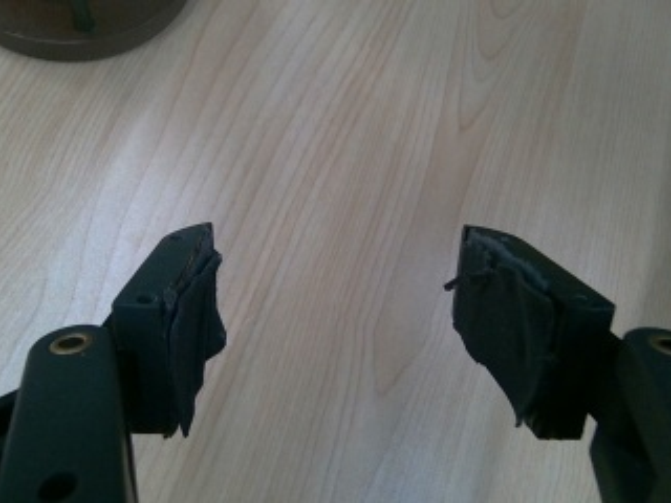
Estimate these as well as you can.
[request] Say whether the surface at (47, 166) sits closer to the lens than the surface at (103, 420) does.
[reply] No
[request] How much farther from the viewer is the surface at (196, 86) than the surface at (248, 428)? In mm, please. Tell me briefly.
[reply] About 30 mm.
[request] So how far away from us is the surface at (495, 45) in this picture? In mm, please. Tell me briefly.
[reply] Its depth is about 242 mm.
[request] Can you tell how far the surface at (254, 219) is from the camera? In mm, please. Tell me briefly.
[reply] Depth: 180 mm.
